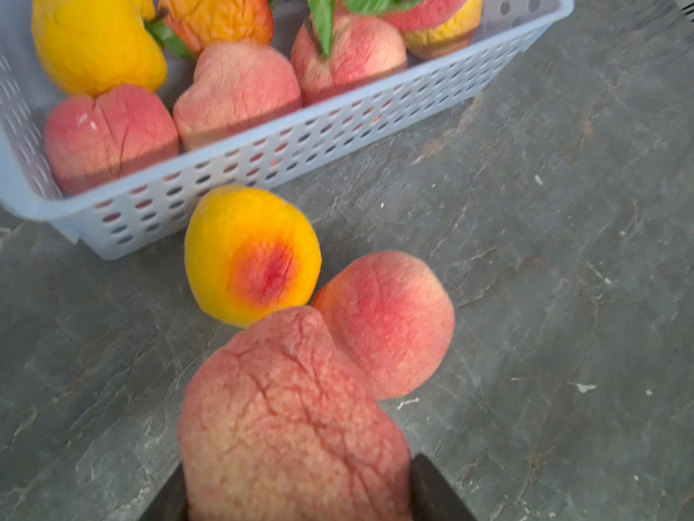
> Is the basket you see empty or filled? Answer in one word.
Filled
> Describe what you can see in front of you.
A pale blue perforated basket holding pink and yellow fruit, with some green leaves, sits on a grey marbled surface. Outside it are a yellow fruit with a red patch and a pink peach. A large wrinkled pink peach is close to the camera, between the dark fingers of your gripper.
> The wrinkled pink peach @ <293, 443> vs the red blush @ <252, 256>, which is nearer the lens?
the wrinkled pink peach
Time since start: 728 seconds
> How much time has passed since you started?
728 seconds
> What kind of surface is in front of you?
It is a grey surface with a marbled, stone-like look.
